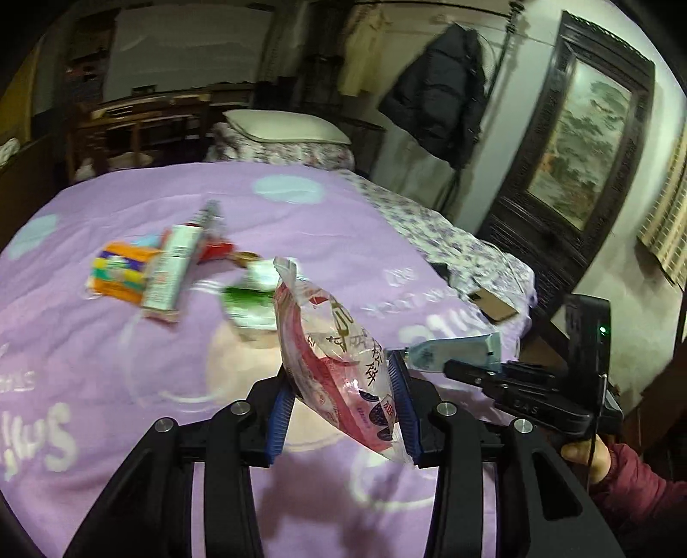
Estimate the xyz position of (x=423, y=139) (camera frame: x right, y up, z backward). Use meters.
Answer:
(0.323, 0.613, -0.912)

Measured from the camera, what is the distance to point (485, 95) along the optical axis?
889 millimetres

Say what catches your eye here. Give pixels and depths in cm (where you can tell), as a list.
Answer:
- dark red sleeve [644,498]
- framed painting [579,141]
- dark jacket [443,94]: 71.4 cm
- orange-and-yellow pack [117,271]: 20.6 cm
- long white box [172,268]: 22.7 cm
- silvery strip [211,214]: 26.0 cm

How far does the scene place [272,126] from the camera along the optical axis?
1122 mm

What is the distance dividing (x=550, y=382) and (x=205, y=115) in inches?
82.16

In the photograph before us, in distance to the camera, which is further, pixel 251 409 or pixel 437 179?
pixel 437 179

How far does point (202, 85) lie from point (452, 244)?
10.292 feet

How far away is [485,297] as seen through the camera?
676 millimetres

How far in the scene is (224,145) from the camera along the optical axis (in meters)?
1.092

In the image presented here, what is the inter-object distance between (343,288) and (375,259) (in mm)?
93

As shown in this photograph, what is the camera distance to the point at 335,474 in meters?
0.167

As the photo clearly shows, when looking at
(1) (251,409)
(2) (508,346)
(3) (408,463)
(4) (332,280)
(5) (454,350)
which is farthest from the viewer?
(2) (508,346)

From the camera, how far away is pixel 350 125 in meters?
1.619

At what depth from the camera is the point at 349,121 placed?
1.567 m

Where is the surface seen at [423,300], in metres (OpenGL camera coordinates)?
(0.112, -0.014, -0.359)

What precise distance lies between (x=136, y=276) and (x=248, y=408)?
8.90 inches

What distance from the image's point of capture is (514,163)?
0.950 m

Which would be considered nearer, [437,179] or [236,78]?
[437,179]
